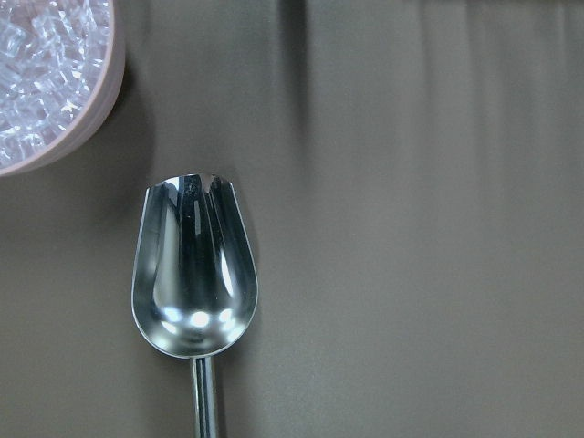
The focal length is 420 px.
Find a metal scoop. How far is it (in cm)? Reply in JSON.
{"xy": [195, 283], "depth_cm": 34.2}
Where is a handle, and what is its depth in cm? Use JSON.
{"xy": [202, 367], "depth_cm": 32.5}
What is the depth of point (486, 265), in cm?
37.5
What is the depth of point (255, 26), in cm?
37.1
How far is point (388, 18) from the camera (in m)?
0.373
